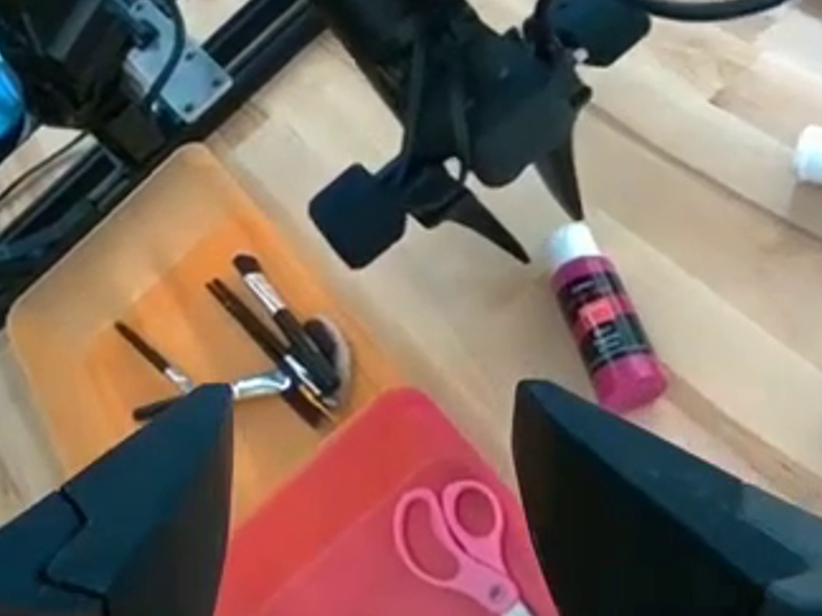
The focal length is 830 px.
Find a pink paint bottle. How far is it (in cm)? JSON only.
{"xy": [627, 376], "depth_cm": 38.6}
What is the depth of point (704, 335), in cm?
41.0
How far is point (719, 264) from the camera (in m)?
0.423
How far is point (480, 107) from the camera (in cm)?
35.0
